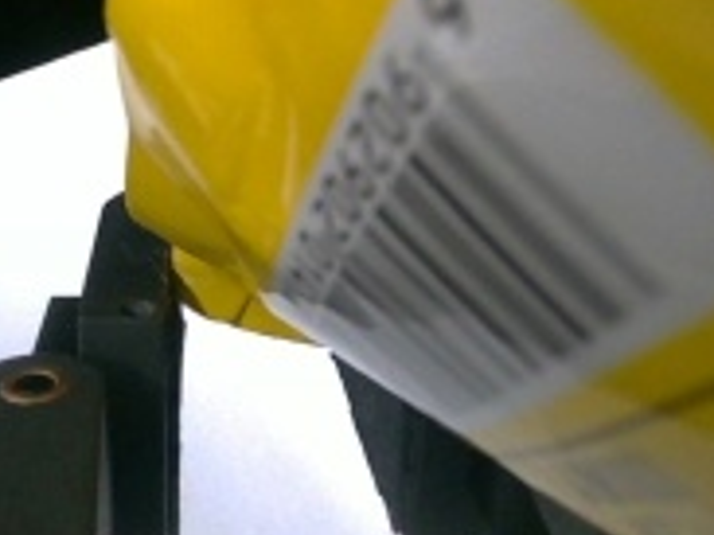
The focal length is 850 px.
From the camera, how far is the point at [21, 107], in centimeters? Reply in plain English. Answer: Relative to the camera, the point at [21, 107] sits at a depth of 35.2 centimeters.
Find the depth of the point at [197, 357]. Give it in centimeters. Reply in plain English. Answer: The point at [197, 357] sits 27.0 centimeters from the camera.
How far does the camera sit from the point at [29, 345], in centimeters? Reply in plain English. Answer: The point at [29, 345] appears at a camera distance of 27.1 centimeters.
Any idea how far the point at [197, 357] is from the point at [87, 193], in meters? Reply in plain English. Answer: A straight line from the point at [197, 357] to the point at [87, 193] would be 0.091 meters long.
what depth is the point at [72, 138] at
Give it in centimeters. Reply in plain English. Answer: Along the camera's viewing axis, the point at [72, 138] is 33.8 centimeters out.
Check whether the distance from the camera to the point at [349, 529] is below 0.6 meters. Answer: yes
